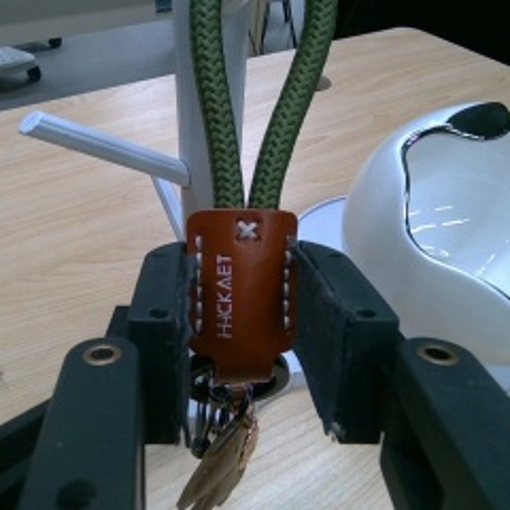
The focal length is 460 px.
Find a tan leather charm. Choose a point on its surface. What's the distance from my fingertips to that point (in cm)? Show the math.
Where the fingertips would meet: pixel (235, 285), depth: about 11.4 cm
Tan leather charm: pixel (241, 239), depth: about 9.4 cm
Forward = object depth - fingertip depth = 9.4 - 11.4 = -2.0 cm
Right of the fingertips: about 0.0 cm
Down from the fingertips: about -1.1 cm
Straight-line distance = sqrt(forward^2 + right^2 + down^2) = sqrt((-2.0)^2 + 0.0^2 + (-1.1)^2) = 2.3 cm
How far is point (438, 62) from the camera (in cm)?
55.0
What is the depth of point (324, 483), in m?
0.21
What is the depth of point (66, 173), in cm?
38.1
